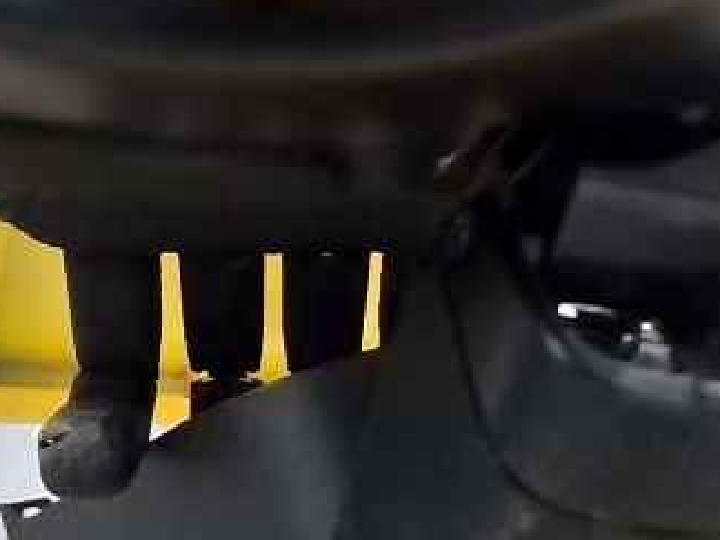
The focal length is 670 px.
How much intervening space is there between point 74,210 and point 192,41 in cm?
2.9

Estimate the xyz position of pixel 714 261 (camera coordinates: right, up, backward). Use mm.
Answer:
(32, 0, -66)

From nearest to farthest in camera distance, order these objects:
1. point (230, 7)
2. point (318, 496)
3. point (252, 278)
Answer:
point (230, 7)
point (318, 496)
point (252, 278)

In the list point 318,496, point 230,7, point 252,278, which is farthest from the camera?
point 252,278

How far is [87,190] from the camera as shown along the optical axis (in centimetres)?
6.9

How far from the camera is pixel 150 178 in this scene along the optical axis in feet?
0.219

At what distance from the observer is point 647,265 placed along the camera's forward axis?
6.5cm

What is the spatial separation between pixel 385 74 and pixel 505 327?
25 millimetres

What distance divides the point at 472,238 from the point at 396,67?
0.019m

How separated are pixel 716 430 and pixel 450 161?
3.4cm

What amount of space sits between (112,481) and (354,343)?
57mm

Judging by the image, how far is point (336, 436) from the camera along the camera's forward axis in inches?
3.62

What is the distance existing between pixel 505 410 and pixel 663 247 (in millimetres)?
20

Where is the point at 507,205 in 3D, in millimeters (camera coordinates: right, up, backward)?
(13, 6, -65)

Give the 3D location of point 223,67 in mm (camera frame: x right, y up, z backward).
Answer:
(-11, 16, -56)

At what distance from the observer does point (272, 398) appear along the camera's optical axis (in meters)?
0.105

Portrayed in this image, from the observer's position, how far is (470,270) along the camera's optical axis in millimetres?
69

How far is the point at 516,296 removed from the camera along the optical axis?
0.063m

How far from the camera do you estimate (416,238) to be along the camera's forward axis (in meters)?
0.075

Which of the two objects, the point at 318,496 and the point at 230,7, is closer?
the point at 230,7

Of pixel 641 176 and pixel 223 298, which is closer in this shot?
pixel 641 176

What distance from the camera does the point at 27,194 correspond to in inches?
2.77

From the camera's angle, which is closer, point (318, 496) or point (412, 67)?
point (412, 67)
